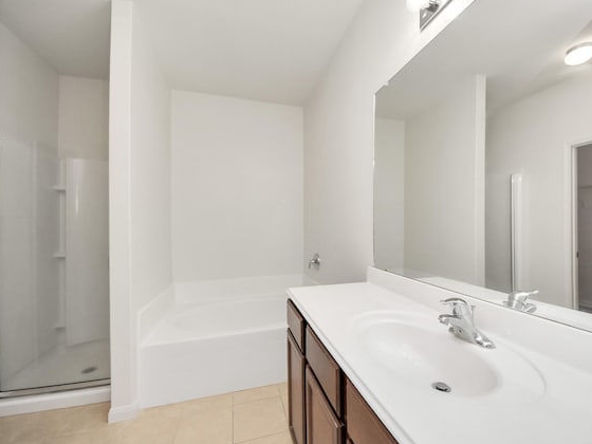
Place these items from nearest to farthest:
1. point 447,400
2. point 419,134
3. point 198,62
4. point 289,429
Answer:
point 447,400
point 419,134
point 289,429
point 198,62

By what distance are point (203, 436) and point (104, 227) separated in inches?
77.8

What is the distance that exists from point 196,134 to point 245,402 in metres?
2.39

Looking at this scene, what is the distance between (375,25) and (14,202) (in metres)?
2.68

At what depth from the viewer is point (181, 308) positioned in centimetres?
232

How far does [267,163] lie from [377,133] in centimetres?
162

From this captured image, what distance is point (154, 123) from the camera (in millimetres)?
1999

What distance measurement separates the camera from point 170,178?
2.49m

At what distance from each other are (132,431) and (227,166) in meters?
2.17

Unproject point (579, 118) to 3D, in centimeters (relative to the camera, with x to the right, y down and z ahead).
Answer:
(70, -25, 55)

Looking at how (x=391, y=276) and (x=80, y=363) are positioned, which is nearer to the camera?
(x=391, y=276)

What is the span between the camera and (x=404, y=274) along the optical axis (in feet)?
3.75

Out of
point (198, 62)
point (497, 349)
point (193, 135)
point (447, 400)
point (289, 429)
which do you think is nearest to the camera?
point (447, 400)

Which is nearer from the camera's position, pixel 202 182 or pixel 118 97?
pixel 118 97

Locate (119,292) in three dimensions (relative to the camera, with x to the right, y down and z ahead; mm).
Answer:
(-1034, 416, 1507)

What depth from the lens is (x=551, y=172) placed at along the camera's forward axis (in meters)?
0.61

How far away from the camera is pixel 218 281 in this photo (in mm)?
2631

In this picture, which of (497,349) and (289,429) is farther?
(289,429)

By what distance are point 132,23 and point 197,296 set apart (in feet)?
7.25

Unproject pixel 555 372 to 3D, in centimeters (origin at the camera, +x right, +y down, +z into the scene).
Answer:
(58, 34, 50)

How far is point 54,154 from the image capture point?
7.46 ft

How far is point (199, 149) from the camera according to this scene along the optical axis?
2580 mm

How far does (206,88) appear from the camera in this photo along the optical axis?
2.46m
